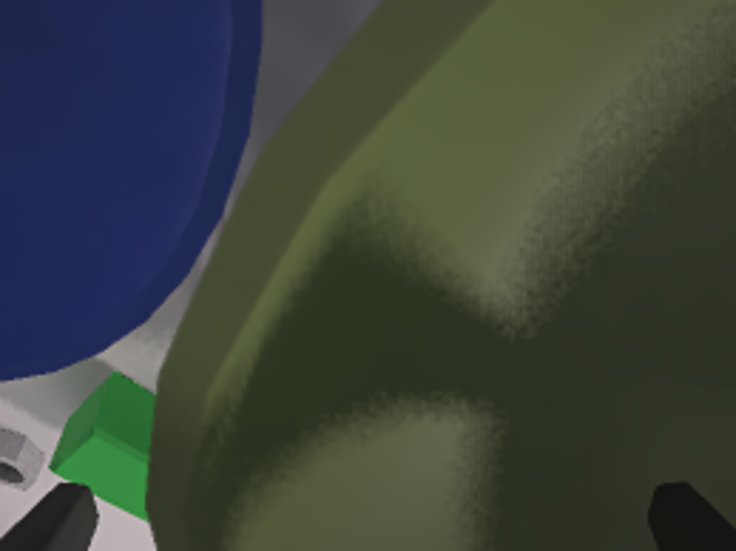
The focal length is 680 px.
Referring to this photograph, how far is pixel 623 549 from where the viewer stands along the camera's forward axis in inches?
5.20

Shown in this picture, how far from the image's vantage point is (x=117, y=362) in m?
0.14

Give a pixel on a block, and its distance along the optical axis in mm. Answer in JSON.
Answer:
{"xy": [109, 444], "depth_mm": 129}

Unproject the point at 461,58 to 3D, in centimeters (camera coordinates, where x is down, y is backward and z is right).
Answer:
(-1.8, -5.4, 0.8)

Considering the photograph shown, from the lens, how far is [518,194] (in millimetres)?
92

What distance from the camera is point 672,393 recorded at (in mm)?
128

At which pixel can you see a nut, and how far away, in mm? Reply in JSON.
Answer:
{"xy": [12, 453], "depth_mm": 156}

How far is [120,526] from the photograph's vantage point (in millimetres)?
190

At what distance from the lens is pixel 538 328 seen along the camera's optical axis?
0.12m

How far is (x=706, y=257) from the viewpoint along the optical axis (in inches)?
4.19

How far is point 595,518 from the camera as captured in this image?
0.430 ft
